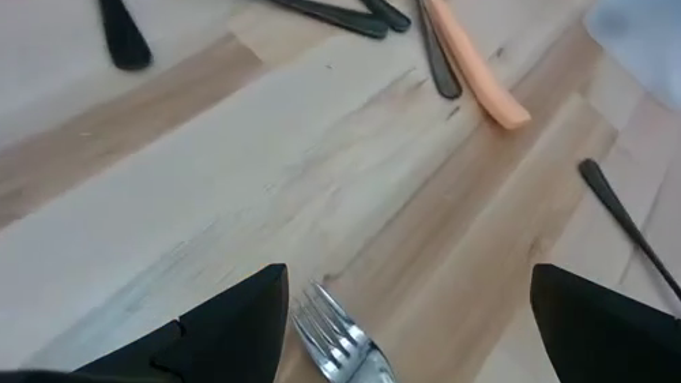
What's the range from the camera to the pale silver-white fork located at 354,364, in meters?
Maybe 0.175 meters.

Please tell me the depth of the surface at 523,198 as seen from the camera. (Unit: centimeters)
Estimated at 24.7 centimeters.

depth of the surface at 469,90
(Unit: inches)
The surface at 469,90 sits about 10.8 inches away.

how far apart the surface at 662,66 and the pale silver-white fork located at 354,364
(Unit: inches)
Estimated: 12.9 inches.

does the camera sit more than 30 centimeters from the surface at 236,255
no

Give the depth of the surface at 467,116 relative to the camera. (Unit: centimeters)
Maybe 26.4 centimeters.

